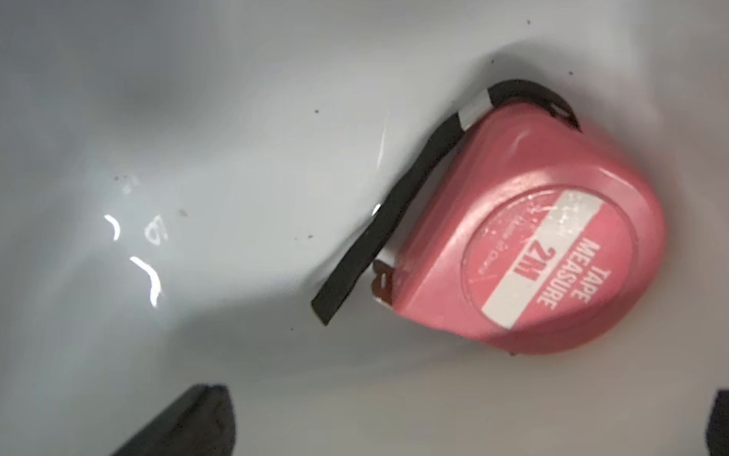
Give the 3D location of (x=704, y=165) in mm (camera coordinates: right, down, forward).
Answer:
(74, -12, 101)

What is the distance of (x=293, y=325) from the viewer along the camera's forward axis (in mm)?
163

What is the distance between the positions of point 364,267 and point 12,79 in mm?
86

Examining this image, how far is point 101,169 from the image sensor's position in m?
0.136

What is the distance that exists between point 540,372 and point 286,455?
0.236 ft

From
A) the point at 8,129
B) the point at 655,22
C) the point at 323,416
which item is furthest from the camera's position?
the point at 323,416

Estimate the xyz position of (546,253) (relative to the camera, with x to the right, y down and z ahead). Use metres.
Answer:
(0.043, 0.006, 0.121)

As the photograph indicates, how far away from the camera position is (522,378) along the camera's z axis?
145 millimetres

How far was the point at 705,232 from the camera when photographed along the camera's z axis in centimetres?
10.7

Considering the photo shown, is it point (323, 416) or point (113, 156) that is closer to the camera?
point (113, 156)

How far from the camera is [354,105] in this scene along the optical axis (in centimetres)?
12.4

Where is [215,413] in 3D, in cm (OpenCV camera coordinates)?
(-2.5, 2.9, 10.5)

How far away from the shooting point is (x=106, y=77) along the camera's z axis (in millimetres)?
124

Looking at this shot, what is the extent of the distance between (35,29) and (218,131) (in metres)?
0.039

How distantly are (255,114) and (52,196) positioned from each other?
47 mm

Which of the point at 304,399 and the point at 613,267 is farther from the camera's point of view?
the point at 304,399

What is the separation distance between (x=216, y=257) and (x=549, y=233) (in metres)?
0.087

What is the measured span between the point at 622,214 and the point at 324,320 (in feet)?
0.277

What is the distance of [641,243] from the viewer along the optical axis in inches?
4.64

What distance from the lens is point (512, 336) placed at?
0.135 m

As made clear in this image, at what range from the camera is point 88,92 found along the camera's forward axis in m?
0.126

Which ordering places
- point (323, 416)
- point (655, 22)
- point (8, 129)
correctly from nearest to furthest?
1. point (655, 22)
2. point (8, 129)
3. point (323, 416)

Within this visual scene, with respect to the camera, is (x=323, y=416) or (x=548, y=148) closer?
(x=548, y=148)
